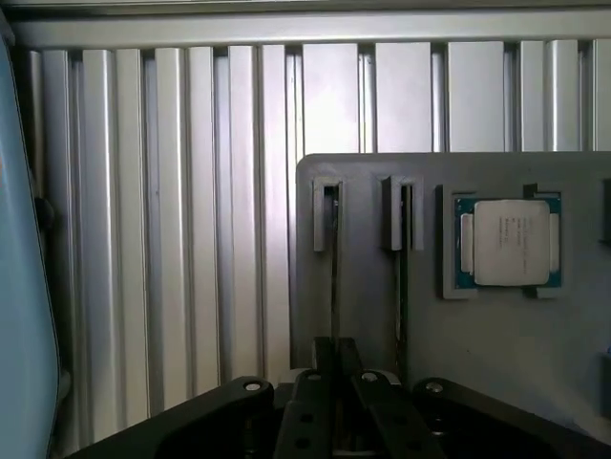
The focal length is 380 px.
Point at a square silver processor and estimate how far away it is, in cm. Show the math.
Pixel: (510, 227)
Edges: (511, 200), (511, 285)
Span in pixels = 285 - 200 = 85 px
Physical span ≈ 4.2 cm
Distance = focal length × physical span / span in pixels = 380 × 4.2 / 85 = 18.8 cm
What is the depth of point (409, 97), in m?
0.203
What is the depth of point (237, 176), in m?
0.205
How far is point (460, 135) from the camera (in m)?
0.203
